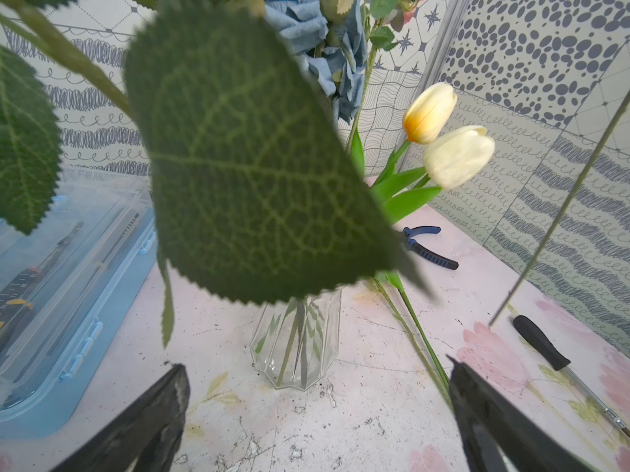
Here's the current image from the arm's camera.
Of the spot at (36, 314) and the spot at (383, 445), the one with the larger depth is the spot at (383, 445).
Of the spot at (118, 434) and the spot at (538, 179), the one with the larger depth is the spot at (538, 179).
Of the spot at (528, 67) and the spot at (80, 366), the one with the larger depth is the spot at (528, 67).
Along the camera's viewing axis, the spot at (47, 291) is 263 mm out.
